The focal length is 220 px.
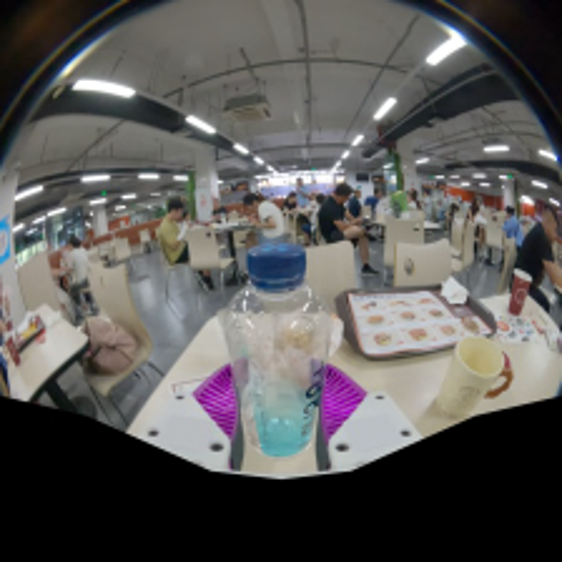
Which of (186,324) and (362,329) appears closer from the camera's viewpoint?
(362,329)

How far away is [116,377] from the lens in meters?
0.69

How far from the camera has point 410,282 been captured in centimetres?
68.8

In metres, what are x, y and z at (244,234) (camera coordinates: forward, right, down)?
(3.230, -0.570, -0.682)

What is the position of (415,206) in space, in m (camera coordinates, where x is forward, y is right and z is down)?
(3.746, 2.751, -1.508)

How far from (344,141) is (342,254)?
731.5cm

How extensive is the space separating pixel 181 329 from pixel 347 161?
294.34 inches

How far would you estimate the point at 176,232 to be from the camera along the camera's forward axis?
94.09 inches

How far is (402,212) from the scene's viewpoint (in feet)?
7.01

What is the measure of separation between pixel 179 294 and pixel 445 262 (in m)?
3.14

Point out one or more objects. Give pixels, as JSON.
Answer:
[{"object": "capped water bottle", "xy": [277, 347]}, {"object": "counter", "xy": [503, 402]}]

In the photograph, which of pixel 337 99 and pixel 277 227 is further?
pixel 337 99

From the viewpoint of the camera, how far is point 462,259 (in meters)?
1.48

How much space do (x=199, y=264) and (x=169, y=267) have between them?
630 mm

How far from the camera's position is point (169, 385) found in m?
0.33

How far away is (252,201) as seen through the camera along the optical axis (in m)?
2.61

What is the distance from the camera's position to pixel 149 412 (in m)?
0.26

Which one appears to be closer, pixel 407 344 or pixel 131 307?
pixel 407 344
